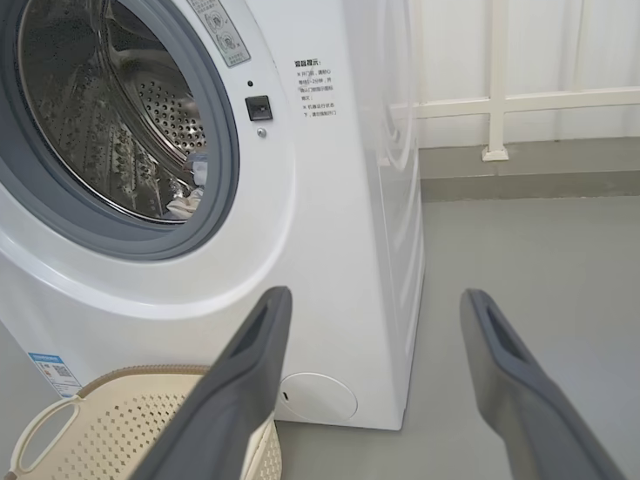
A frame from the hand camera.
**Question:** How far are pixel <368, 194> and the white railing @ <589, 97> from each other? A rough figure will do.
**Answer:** Approximately 94 centimeters.

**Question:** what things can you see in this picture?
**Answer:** there's a white front-loading washing machine with some fabric in the drum, a beige basket, a white railing, a grey floor and two grey gripper fingers.

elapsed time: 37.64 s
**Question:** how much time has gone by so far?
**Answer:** 37.64 seconds have gone by so far.

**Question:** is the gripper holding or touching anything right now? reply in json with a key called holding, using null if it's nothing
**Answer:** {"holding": null}

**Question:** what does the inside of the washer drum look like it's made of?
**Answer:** shiny perforated metal

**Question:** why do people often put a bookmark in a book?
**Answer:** it helps them find the page where they stopped reading.

